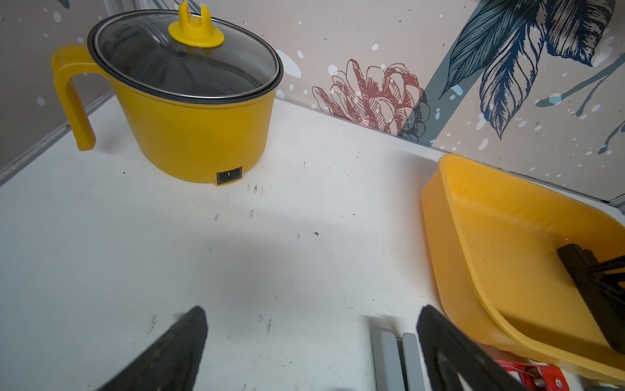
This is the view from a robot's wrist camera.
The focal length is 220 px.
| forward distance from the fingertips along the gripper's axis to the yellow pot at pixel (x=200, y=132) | 149 mm |
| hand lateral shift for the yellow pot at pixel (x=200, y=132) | Left 106 mm |
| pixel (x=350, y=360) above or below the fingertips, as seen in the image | Below |
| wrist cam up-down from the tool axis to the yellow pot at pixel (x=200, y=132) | Up 40 mm |
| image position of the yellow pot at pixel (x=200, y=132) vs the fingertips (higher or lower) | Higher |
